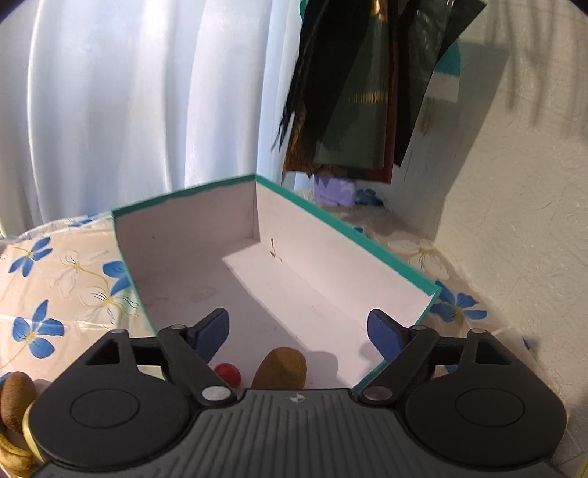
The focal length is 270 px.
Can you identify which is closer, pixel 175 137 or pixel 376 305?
pixel 376 305

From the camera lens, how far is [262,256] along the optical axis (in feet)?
1.30

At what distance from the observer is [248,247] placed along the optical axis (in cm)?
40.9

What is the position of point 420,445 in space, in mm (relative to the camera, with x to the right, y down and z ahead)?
(23, 38, 38)

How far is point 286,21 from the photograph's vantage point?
0.37 meters

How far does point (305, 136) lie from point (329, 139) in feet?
0.15

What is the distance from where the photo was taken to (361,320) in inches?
11.88

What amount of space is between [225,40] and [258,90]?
0.12 meters

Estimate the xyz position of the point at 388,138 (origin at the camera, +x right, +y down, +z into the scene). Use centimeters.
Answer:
(10.5, -12.6, 28.7)

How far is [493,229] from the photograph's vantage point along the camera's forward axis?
341 mm

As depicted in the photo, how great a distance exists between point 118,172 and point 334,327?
49.7 cm

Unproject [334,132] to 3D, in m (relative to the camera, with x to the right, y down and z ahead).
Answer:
(0.046, -0.140, 0.313)

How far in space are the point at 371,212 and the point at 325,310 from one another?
29.4 centimetres

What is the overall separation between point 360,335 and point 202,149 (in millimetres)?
441

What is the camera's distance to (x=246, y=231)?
16.50 inches

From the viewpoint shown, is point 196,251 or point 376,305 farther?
point 196,251

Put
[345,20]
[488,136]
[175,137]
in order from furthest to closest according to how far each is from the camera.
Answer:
[175,137] → [488,136] → [345,20]

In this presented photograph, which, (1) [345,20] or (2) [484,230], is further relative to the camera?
(2) [484,230]

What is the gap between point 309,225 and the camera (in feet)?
1.06

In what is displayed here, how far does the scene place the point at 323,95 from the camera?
294 millimetres

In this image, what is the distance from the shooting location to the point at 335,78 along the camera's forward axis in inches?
10.80

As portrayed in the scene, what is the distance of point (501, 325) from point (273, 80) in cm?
56.5

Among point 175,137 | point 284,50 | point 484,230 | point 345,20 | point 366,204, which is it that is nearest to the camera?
point 345,20
